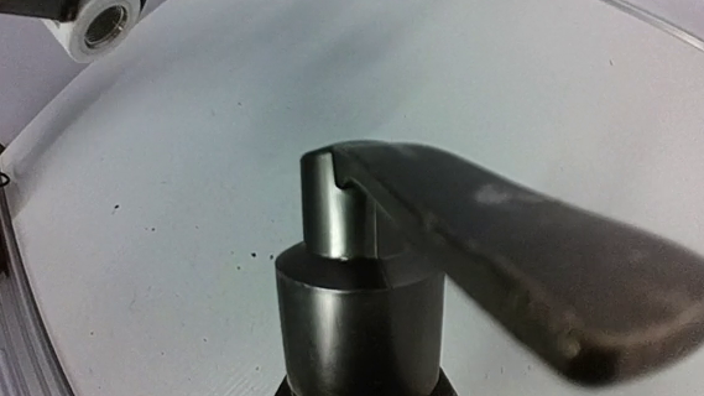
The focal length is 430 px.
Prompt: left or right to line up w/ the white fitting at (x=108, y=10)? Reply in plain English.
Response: Relative to the end effector, the white fitting at (x=108, y=10) falls on the left.

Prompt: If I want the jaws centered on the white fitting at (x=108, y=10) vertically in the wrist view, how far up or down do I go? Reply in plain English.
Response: In the gripper frame, the vertical correction needed to align with the white fitting at (x=108, y=10) is 7.9 cm up.

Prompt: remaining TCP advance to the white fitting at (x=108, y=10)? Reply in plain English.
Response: In the gripper's forward direction, the gap from the tips to the white fitting at (x=108, y=10) measures 9.3 cm.

